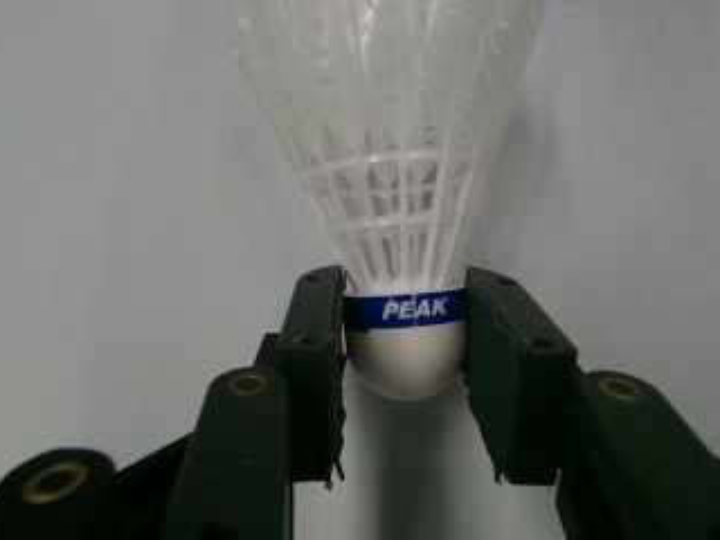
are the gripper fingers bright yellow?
No, the gripper fingers are dark, close to black.
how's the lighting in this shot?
Dim and a bit flat
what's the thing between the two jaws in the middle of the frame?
It's a white shuttlecock with a blue band.
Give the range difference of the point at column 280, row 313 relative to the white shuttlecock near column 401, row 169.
4.8 cm.
